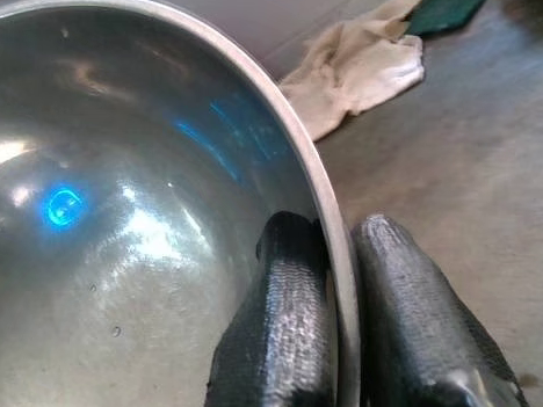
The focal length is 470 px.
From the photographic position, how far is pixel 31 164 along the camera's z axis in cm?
14.6

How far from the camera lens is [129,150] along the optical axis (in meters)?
0.14

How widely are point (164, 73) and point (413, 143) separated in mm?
220

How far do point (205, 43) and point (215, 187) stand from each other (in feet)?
0.14

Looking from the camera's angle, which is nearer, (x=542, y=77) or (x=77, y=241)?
(x=77, y=241)

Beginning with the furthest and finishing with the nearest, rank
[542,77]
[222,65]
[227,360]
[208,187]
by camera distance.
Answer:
[542,77] > [208,187] > [222,65] > [227,360]

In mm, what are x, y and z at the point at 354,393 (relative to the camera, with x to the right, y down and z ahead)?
(13, 29, 71)

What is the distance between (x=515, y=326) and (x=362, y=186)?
0.15m

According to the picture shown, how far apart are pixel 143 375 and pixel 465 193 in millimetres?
181

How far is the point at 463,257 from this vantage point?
0.702ft

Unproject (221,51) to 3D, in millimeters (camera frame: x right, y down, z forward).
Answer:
(-10, -31, 96)

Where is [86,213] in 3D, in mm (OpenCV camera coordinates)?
(-56, 3, 145)

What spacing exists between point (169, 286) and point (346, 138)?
0.885ft

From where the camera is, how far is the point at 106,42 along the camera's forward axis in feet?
0.38

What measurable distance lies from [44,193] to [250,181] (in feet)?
0.23

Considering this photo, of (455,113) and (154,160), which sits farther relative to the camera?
(455,113)

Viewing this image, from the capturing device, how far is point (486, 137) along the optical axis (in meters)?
0.25

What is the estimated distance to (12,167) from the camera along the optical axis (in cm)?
14.6

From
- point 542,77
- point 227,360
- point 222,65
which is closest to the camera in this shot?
point 227,360

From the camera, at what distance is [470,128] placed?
0.885 ft

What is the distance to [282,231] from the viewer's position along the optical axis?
0.08 metres

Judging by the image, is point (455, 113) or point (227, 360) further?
point (455, 113)

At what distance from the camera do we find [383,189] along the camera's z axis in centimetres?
29.5
